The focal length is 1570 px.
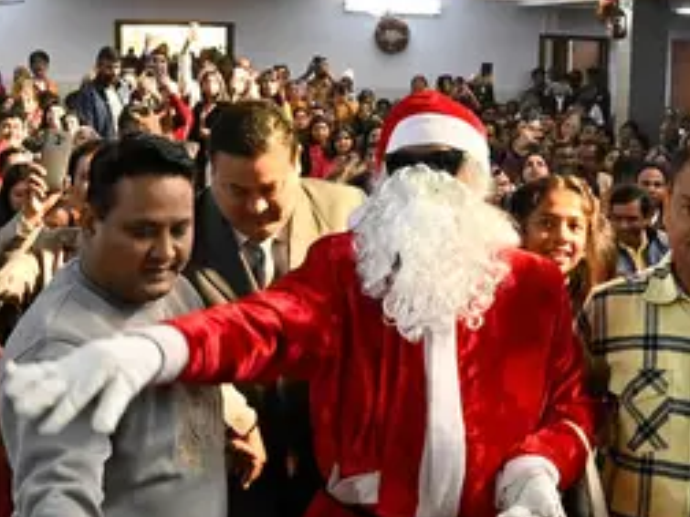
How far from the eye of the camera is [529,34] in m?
21.6

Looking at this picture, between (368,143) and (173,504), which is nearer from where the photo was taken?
(173,504)

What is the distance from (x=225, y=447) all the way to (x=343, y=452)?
0.19 m

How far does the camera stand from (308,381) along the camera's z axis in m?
2.83

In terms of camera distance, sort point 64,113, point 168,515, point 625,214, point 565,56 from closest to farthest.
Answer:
point 168,515
point 625,214
point 64,113
point 565,56

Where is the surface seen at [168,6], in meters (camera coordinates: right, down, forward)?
(-2.32, -3.31, 20.41)

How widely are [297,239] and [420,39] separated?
18328 millimetres

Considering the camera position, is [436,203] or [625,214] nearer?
[436,203]

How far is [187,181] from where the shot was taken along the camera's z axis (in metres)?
2.34

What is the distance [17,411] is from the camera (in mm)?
2044

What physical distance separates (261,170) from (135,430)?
3.15ft

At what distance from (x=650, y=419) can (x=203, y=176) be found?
231cm

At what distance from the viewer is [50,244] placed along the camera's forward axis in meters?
5.51

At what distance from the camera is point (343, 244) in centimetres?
258

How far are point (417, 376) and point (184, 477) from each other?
404mm

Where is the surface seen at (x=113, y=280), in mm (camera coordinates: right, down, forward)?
(-344, 33, 2315)

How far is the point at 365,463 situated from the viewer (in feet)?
8.12

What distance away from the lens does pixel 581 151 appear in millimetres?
12354

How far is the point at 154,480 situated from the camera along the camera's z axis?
2.29 metres

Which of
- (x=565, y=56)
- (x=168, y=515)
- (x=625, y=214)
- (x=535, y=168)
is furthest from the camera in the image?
(x=565, y=56)

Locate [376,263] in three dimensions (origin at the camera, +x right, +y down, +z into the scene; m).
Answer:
(0.05, 0.01, 2.49)

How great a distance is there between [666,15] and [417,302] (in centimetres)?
1487

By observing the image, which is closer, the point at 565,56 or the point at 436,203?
the point at 436,203
